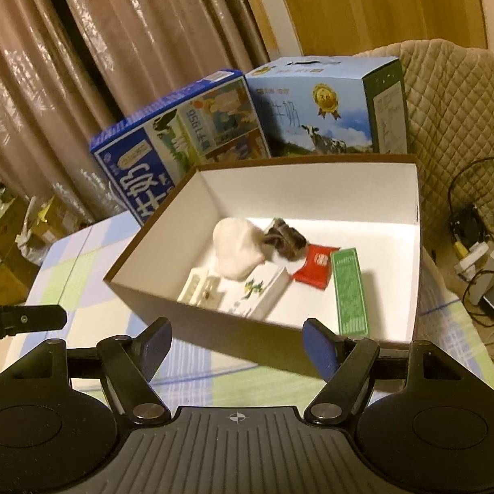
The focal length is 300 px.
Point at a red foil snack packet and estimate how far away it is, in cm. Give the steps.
Location: (317, 271)
Edge pixels: (308, 285), (321, 245)
Apparent size = √((321 − 308)² + (285 − 245)²) = 42 px
True size ≈ 5.6 cm
Distance from the camera = focal length × true size ÷ apparent size = 300 × 5.6 ÷ 42 = 40.0 cm
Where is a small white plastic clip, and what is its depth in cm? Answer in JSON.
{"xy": [197, 287], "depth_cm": 43.2}
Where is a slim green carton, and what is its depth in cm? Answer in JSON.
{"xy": [349, 295], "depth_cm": 29.0}
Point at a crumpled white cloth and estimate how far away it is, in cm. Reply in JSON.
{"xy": [238, 250], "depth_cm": 41.4}
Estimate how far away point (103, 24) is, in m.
1.019
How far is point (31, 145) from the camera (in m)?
1.389
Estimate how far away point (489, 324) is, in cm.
49.4
